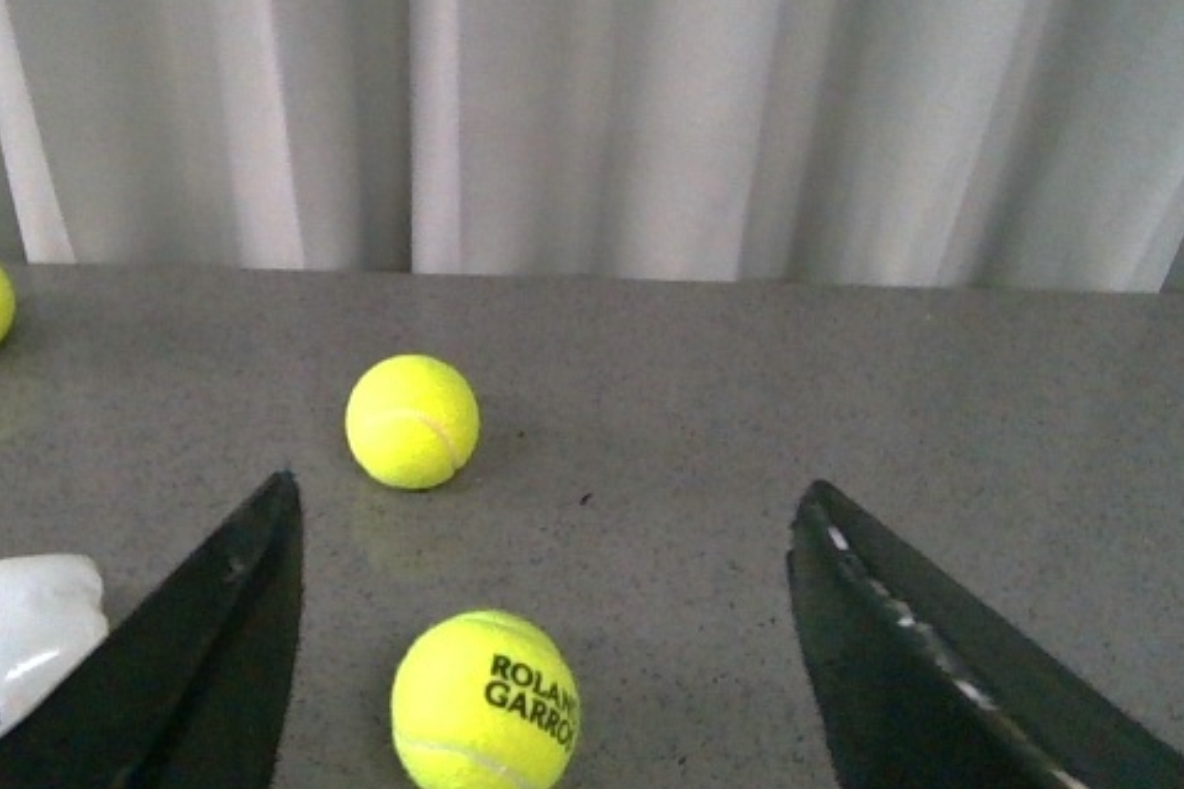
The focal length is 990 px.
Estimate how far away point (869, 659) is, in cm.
8.2
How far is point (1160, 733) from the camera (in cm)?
38.7
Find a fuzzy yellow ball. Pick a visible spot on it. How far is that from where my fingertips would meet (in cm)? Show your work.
Where the fingertips would meet: pixel (527, 503), depth ≈ 10.0 cm
Fuzzy yellow ball: pixel (413, 420), depth ≈ 46.9 cm
Ahead = object depth - fingertip depth = 46.9 - 10.0 = 36.9 cm
Right of the fingertips ≈ -2.5 cm
Down from the fingertips ≈ 4.3 cm
Distance = √(ahead² + right² + down²) = √(36.9² + (-2.5)² + 4.3²) = 37.2 cm
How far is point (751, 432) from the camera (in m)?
0.551
